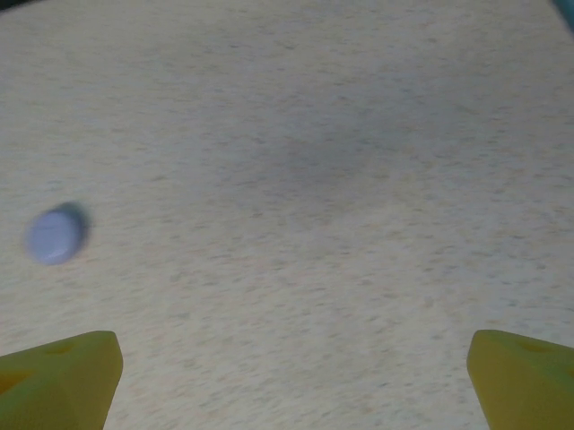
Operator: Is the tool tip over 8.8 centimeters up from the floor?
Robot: Yes
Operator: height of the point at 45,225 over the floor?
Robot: 2.0 centimeters
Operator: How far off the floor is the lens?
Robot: 28.0 centimeters
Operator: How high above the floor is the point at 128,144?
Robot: 0.0 centimeters
